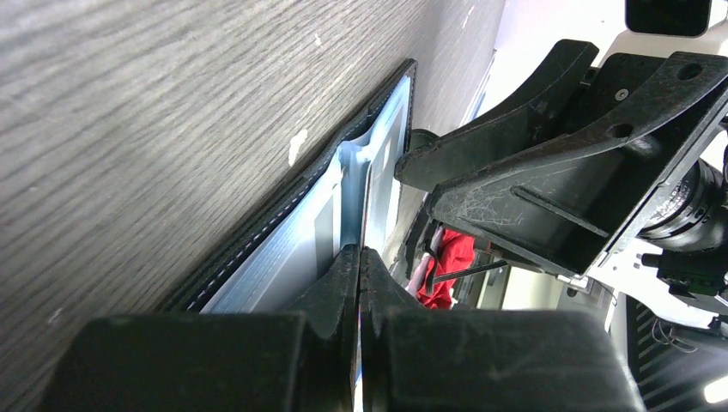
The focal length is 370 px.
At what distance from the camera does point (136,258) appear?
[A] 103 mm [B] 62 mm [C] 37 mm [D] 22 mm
B
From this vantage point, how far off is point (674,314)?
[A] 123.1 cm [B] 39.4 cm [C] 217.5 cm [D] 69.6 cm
B
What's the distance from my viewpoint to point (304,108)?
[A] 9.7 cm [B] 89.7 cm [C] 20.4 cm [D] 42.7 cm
A
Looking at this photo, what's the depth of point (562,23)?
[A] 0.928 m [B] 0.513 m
B
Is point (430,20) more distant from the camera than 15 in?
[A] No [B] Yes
A
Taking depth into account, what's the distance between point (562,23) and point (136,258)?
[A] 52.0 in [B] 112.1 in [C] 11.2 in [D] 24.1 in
D
